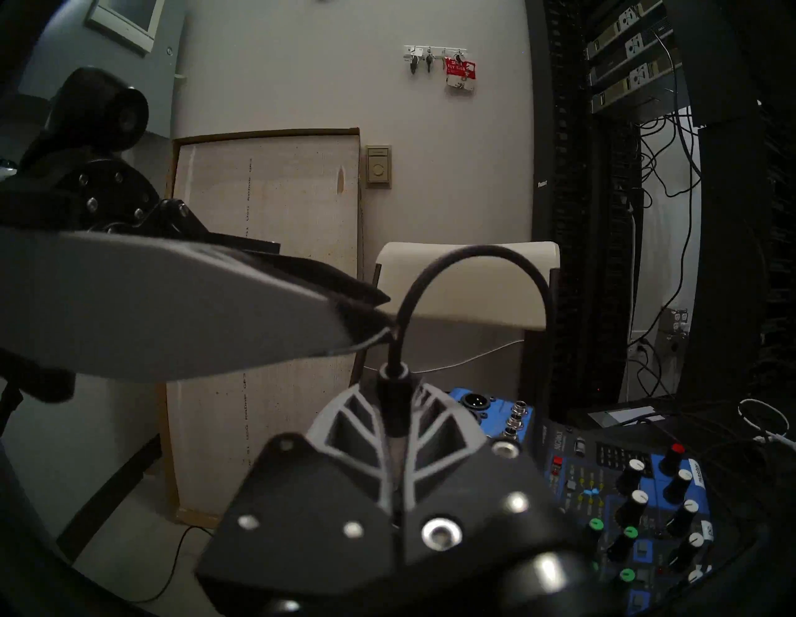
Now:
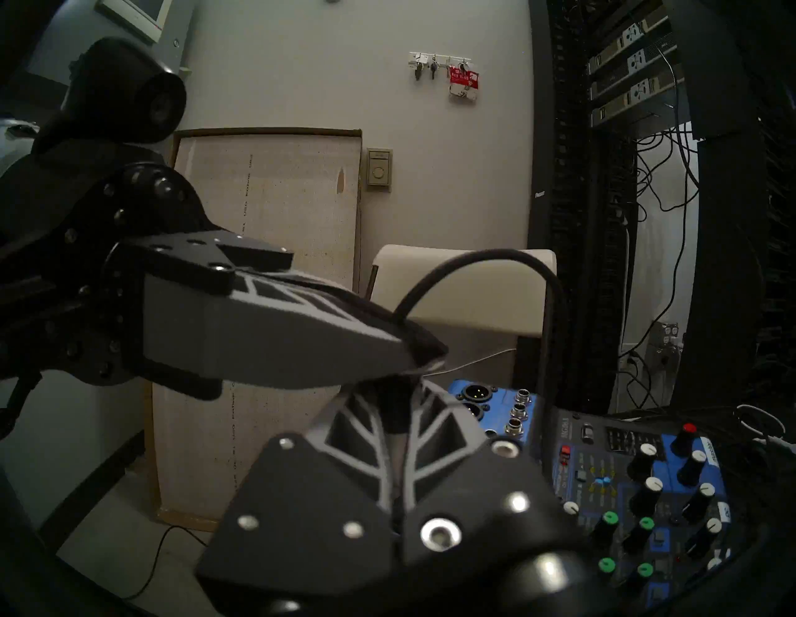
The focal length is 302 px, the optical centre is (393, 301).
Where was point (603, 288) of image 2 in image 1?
[609, 276]
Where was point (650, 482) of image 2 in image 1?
[636, 494]
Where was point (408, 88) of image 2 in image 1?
[404, 82]
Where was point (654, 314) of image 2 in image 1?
[663, 300]
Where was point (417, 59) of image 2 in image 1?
[411, 53]
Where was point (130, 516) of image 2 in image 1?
[149, 519]
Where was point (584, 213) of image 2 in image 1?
[588, 201]
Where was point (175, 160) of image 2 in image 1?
[176, 168]
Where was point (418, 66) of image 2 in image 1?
[413, 59]
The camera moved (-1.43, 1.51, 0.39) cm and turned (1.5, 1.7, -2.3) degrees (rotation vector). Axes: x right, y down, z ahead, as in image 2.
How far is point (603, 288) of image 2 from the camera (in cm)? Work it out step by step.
Match in image 1: (609, 276)
Lens distortion: too large to triangulate
Depth: about 93.6 cm
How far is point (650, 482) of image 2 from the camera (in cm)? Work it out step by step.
Match in image 1: (636, 494)
Lens distortion: too large to triangulate
Depth: about 12.3 cm
